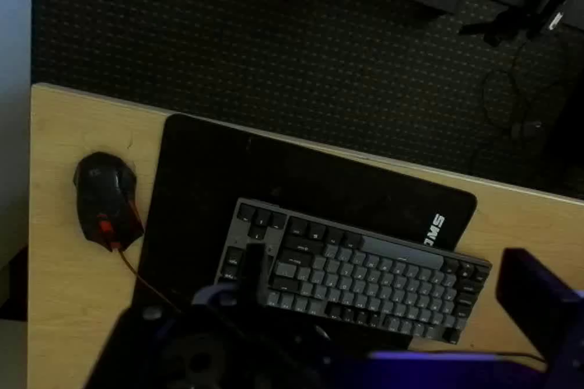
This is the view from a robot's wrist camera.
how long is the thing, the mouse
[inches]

4.6 in

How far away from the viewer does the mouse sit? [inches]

18.7 in

